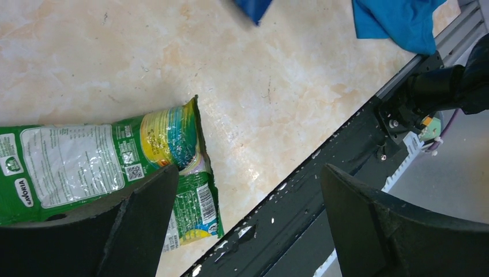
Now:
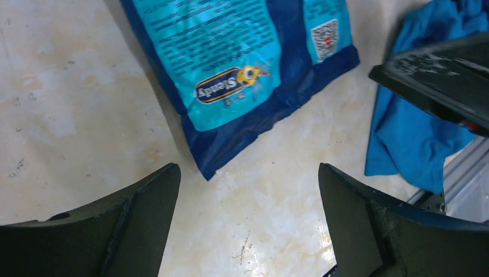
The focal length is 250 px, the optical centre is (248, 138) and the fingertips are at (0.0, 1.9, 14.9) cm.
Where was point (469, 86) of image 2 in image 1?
out of view
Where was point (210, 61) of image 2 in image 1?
out of view
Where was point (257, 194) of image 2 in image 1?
[269, 48]
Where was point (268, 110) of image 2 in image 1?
out of view
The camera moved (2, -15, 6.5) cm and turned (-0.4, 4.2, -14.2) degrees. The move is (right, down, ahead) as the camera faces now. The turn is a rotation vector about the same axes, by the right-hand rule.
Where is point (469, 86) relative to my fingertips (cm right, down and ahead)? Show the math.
Same point in image 1: out of view, so can't triangulate
Depth ≈ 14.1 cm
Right of the camera ≈ 12.7 cm
Down from the camera ≈ -3.0 cm
Offset = (right, down, depth) - fingertips = (12.7, -3.0, 14.1) - (0.0, 1.9, 14.9) = (12.7, -4.9, -0.8) cm
Is that point where the fingertips would close? no
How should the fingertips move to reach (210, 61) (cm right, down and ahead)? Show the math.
Same point in image 1: out of view, so can't triangulate
Depth ≈ 15.2 cm
Right of the camera = (x - centre x) * depth / focal length = (210 - 248) * 15.2 / 250 = -2.3 cm
Down from the camera = (y - centre y) * depth / focal length = (61 - 138) * 15.2 / 250 = -4.7 cm
Offset = (right, down, depth) - fingertips = (-2.3, -4.7, 15.2) - (0.0, 1.9, 14.9) = (-2.3, -6.6, 0.3) cm
Is that point where the fingertips would close? no
